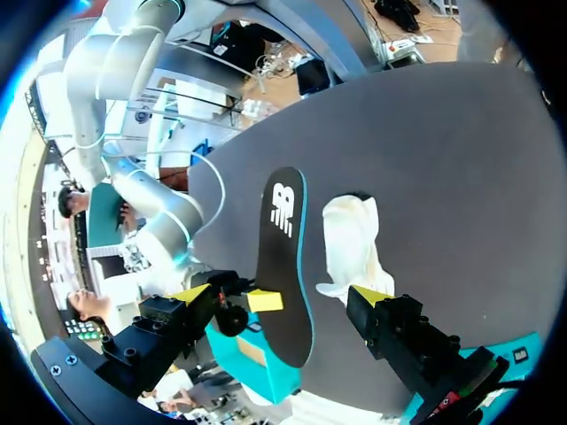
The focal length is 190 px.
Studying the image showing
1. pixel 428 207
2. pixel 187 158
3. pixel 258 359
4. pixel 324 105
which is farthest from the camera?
pixel 187 158

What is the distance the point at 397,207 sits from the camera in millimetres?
316

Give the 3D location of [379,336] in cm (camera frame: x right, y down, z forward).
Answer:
(4.2, 5.1, 6.0)

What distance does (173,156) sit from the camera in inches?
129.09

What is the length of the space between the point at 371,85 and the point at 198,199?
83.4 centimetres

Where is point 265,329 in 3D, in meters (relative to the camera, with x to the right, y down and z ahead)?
(-0.023, 0.159, 0.229)

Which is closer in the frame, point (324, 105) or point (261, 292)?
point (261, 292)

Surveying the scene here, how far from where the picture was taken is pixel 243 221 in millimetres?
620

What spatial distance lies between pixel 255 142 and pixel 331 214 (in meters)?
0.394

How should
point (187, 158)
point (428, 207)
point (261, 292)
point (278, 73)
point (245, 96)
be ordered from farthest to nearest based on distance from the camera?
point (187, 158) > point (245, 96) > point (278, 73) > point (428, 207) > point (261, 292)

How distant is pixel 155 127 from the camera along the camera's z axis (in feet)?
5.660

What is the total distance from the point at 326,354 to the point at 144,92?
388.4 centimetres

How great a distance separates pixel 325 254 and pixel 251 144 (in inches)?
16.17

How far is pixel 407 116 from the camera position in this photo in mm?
277

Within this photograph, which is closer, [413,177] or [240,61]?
[413,177]

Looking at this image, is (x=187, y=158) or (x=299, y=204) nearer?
(x=299, y=204)

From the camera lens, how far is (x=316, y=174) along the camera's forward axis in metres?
0.432

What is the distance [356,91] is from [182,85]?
81.29 inches

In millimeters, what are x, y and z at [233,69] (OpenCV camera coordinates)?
(-533, -1629, 1547)

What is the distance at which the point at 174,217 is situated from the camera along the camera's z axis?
0.346m

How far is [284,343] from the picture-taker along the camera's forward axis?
0.200 metres

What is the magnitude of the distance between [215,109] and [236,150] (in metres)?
1.570

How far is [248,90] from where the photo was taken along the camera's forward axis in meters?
1.702
